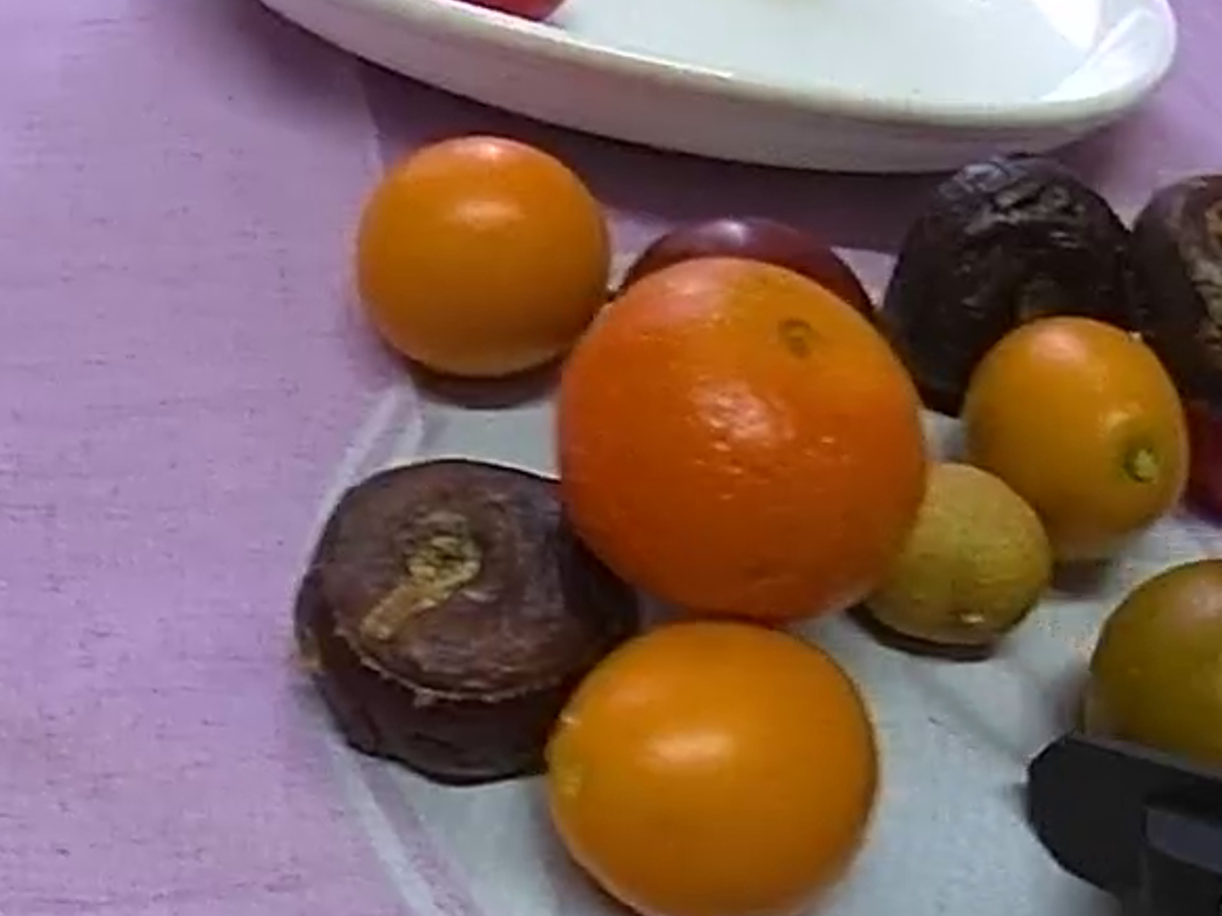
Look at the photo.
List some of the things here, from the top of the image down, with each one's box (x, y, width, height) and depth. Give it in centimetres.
dark brown dried fruit: [882, 161, 252, 254]; 18.7 cm
red cherry tomato: [625, 216, 251, 105]; 17.6 cm
dark brown dried fruit: [296, 459, 343, 325]; 15.0 cm

